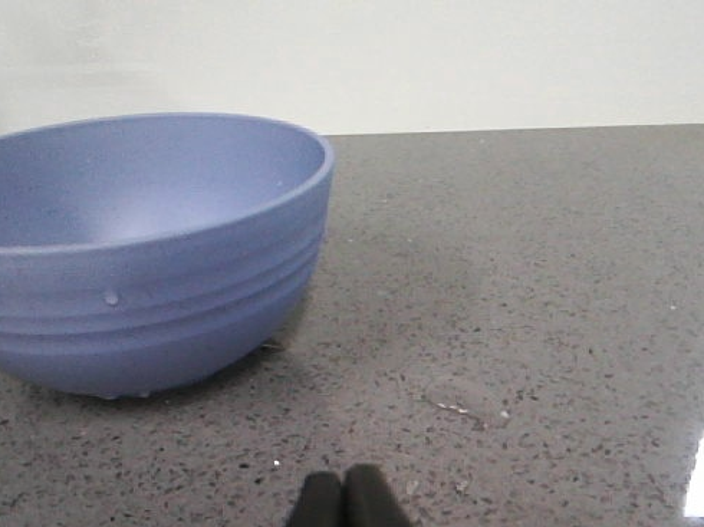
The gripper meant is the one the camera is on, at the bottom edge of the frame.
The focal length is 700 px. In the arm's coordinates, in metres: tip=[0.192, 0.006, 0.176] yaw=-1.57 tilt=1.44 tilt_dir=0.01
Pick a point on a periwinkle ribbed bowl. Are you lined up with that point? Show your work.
Periwinkle ribbed bowl: at (112, 253)
Going straight down, the gripper lands: below the image
Error right in the image ≈ -0.057 m
Error up in the image ≈ 0.079 m
Image right, in the arm's axes = (cos(yaw), sin(yaw)) = (cos(-1.57), sin(-1.57)) = (0.001, -1.000)
Image up, in the arm's axes = (-sin(yaw), cos(yaw)) = (1.000, 0.001)
Move = error right × image right + error up × image up = -0.057 × (0.001, -1.000) + 0.079 × (1.000, 0.001) = (0.079, 0.057) m
Goal = tip + move = (0.192, 0.006) + (0.079, 0.057) = (0.271, 0.063) m
Distance to move = √(0.079² + 0.057²) = 0.097 m
Lined up (within 0.02 m)? 0.097 ≥ 0.02, so no
